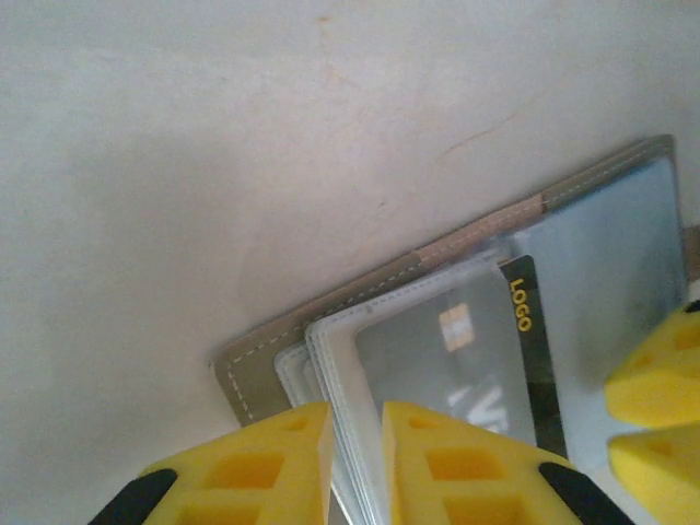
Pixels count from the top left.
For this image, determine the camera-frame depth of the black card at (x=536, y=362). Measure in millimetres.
130 millimetres
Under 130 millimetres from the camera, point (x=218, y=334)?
Yes
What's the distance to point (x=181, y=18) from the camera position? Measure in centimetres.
8.7 centimetres
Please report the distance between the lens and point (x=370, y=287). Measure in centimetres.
11.2 centimetres
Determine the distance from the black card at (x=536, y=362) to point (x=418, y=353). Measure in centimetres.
4.2 centimetres
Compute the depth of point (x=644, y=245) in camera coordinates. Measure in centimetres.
14.4 centimetres
